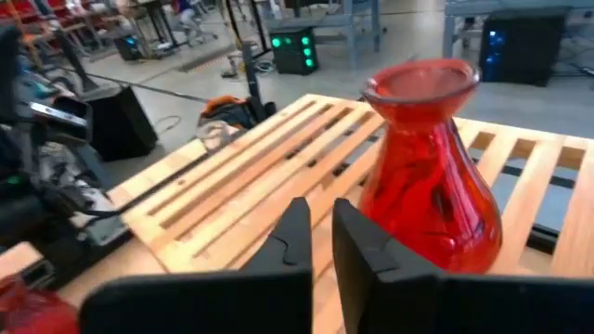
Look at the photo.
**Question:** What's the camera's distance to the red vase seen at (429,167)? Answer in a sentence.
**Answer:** The red vase seen at (429,167) has a depth from the camera of 0.13m.

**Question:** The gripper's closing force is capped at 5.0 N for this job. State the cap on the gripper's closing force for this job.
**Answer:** 5.0 N

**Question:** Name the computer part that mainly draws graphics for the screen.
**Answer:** The GPU

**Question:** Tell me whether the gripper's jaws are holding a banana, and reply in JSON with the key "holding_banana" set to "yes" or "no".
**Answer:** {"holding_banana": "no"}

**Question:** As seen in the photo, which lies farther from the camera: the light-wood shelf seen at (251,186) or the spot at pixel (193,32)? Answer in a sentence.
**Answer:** Comparing the light-wood shelf seen at (251,186) with the spot at pixel (193,32), the object at greater depth is the spot at pixel (193,32).

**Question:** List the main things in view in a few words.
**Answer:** vase, slatted wooden surface, black gripper, black boxes, cables

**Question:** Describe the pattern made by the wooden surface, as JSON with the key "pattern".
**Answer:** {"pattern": "parallel slats with gaps between them"}

